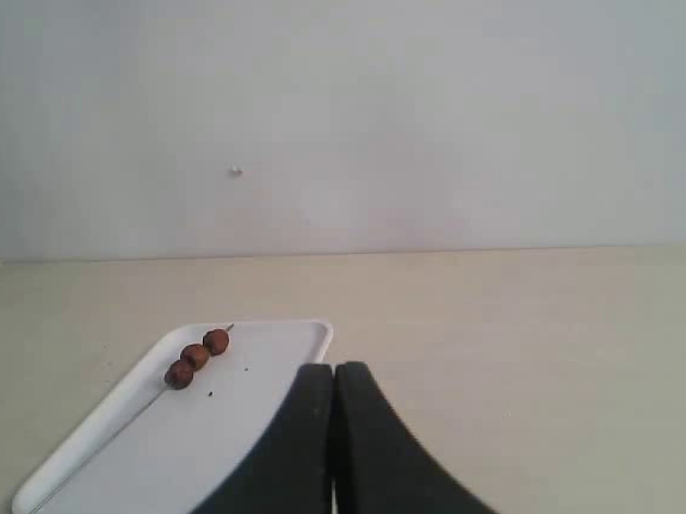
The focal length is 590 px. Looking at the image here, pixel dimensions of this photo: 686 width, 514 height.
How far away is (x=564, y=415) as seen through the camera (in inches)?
16.88

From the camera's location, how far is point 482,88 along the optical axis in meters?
0.617

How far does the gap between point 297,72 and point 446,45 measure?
172mm

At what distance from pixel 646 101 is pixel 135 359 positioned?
1.847 feet

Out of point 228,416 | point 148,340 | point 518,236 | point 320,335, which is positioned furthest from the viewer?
point 518,236

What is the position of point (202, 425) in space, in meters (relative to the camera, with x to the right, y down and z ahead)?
(-0.113, 0.135, 0.473)

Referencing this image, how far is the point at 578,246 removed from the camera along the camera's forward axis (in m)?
0.670

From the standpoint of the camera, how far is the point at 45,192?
2.907 feet

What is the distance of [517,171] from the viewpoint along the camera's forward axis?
0.648m

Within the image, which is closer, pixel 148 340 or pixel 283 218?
pixel 148 340

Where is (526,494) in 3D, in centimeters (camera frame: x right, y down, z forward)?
(11.3, 14.6, 37.2)

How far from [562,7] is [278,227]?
419mm

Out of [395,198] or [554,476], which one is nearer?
[554,476]

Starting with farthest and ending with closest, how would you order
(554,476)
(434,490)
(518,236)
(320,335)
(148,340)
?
1. (518,236)
2. (148,340)
3. (320,335)
4. (554,476)
5. (434,490)

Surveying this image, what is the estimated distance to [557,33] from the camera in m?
0.571

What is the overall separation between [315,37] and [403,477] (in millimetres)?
631

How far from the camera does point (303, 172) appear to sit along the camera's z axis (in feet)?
2.407

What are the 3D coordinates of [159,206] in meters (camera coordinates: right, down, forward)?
(-0.262, -0.072, 0.833)

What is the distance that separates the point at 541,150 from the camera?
62.9cm

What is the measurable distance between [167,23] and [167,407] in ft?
1.486

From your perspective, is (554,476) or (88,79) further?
(88,79)

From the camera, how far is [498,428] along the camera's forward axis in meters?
0.426

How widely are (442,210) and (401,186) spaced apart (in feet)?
0.183
